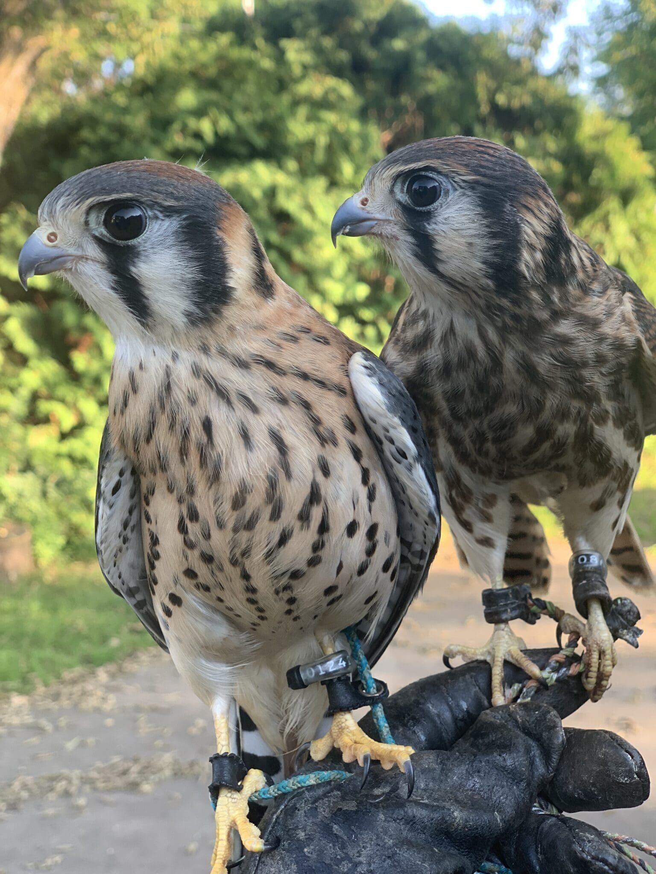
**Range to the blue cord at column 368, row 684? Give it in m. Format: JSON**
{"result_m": 0.22}

